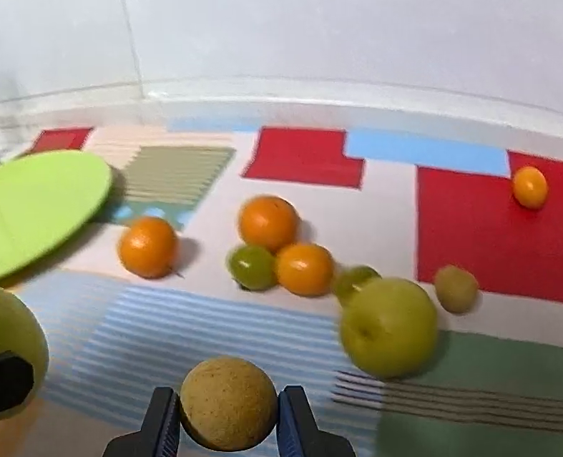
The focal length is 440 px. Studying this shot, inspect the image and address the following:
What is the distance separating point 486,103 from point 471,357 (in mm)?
273

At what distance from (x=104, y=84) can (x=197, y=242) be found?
290mm

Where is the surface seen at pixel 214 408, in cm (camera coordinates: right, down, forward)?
(-1.6, 4.5, 10.4)

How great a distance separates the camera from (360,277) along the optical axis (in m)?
0.241

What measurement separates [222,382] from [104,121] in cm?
45.8

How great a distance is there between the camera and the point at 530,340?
22.5cm

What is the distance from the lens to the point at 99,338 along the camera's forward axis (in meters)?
0.237

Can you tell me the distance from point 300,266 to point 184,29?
0.999 feet

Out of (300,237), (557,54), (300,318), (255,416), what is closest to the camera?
(255,416)

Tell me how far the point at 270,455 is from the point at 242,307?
0.319 ft

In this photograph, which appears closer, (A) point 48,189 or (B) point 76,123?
(A) point 48,189

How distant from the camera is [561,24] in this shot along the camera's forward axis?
31.8 centimetres

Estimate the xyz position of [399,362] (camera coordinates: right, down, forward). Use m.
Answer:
(0.056, 0.060, 0.192)

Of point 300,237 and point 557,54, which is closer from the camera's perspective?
point 300,237

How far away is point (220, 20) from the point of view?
0.406m

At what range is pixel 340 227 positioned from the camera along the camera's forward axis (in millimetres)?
322

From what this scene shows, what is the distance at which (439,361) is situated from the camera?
0.218 m

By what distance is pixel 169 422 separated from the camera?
0.096 m

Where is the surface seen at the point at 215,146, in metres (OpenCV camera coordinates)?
(-0.063, -0.082, 0.427)

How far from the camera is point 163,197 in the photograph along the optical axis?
1.203 feet

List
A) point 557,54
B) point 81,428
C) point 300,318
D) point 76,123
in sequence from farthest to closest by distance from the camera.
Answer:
point 76,123 > point 557,54 > point 300,318 > point 81,428

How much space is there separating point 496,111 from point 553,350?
0.828 feet

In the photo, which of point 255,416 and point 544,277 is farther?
point 544,277
